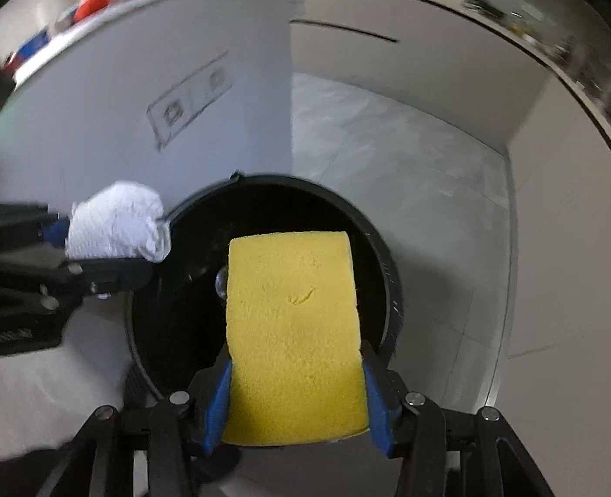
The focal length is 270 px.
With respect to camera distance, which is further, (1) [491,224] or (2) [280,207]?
(1) [491,224]

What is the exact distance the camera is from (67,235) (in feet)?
0.34

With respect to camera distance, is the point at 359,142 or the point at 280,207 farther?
the point at 359,142

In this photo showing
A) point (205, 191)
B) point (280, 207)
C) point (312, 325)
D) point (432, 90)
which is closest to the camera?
point (312, 325)

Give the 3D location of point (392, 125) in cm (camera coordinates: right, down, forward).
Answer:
(48.7, -69.8, 132.9)

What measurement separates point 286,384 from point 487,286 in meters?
1.13

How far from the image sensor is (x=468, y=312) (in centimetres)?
86.6

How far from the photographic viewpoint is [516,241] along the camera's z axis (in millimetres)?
946

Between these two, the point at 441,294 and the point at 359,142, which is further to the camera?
the point at 359,142

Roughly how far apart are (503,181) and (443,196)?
541mm

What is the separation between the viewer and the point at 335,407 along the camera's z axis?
89 millimetres

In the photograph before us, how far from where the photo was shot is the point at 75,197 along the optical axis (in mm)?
222

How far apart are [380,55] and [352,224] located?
1570 millimetres

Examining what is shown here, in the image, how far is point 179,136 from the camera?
360 millimetres

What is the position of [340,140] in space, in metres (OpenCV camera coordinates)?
(0.174, -0.532, 1.237)

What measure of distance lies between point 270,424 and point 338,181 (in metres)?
1.10

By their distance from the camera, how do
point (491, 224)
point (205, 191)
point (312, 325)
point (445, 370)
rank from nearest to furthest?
point (312, 325)
point (205, 191)
point (445, 370)
point (491, 224)

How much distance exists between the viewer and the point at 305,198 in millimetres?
258

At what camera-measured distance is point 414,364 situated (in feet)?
2.57

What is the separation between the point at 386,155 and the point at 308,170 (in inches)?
15.80

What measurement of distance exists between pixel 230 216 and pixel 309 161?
0.95m

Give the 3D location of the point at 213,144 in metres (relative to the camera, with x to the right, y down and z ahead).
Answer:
(-0.167, -0.197, 0.451)

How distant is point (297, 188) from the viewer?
251 mm
